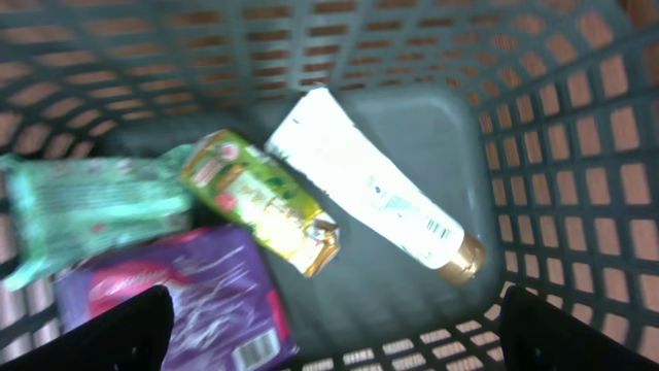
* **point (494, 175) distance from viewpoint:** 320 millimetres.
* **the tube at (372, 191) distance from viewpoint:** 294 millimetres.
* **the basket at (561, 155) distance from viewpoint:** 249 millimetres.
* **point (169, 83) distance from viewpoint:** 229 millimetres.
